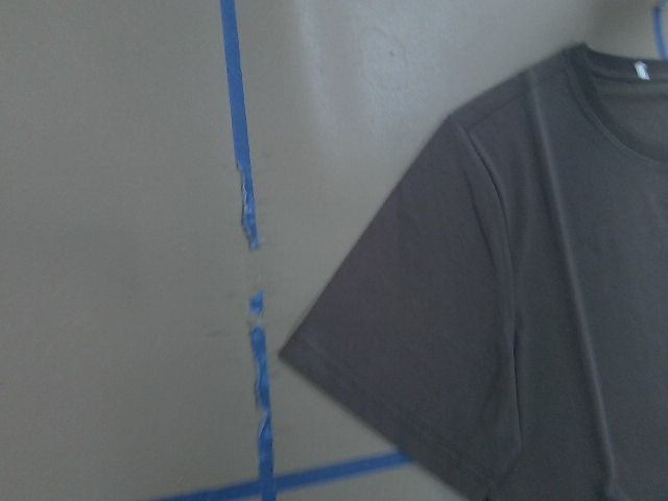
1. The spot at 598,78 vs the spot at 17,173: is the first one nearer the camera? Format: JSON
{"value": false}
2. Distance from camera: which is greater, the spot at 498,162 or the spot at 284,300? Format: JSON
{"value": "spot at 498,162"}
3. Camera-to-spot at 513,253 range (m)? Format: JSON
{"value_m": 0.332}
4. Which object has the greater depth, the spot at 523,70 or the spot at 105,476? Format: JSON
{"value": "spot at 523,70"}
5. Measure the spot at 523,70 to the spot at 284,300, straight line. Give it in m. Format: JSON
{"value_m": 0.247}
6. What's the spatial distance between the spot at 498,162 and the spot at 17,173 (m)? Format: JSON
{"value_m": 0.300}
